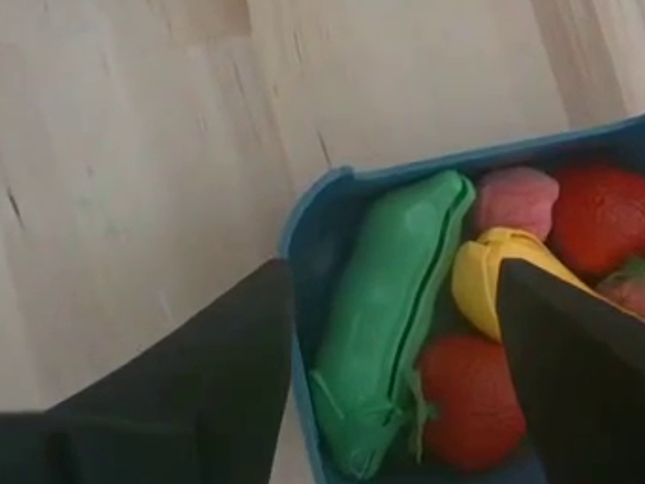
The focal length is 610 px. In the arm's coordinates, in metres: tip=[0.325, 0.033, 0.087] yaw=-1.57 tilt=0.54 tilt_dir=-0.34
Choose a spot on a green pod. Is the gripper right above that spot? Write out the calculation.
Green pod: at (395, 274)
Where the gripper would land: (324, 270)
Error right in the image ≈ 0.017 m
Error up in the image ≈ -0.001 m
Image right, in the arm's axes = (cos(yaw), sin(yaw)) = (cos(-1.57), sin(-1.57)) = (0.001, -1.000)
Image up, in the arm's axes = (-sin(yaw), cos(yaw)) = (1.000, 0.001)
Move = error right × image right + error up × image up = 0.017 × (0.001, -1.000) + (-0.001) × (1.000, 0.001) = (-0.001, -0.017) m
Target = tip + move = (0.325, 0.033) + (-0.001, -0.017) = (0.324, 0.016) m
Length of the move = √((-0.001)² + (-0.017)²) = 0.017 m
Lined up (within 0.02 m)? 0.017 < 0.02, so yes
